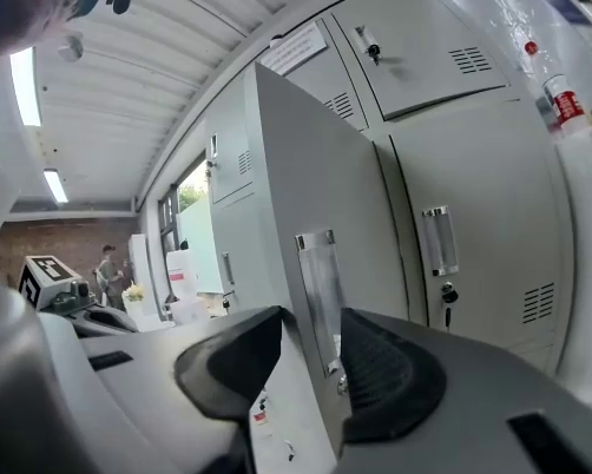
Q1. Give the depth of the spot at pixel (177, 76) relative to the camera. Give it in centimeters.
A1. around 119 cm

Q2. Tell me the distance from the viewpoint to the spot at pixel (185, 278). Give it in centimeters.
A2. around 160 cm

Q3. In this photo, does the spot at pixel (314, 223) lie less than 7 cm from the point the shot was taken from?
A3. no

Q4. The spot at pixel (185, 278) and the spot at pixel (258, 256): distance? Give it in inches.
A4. around 60 in

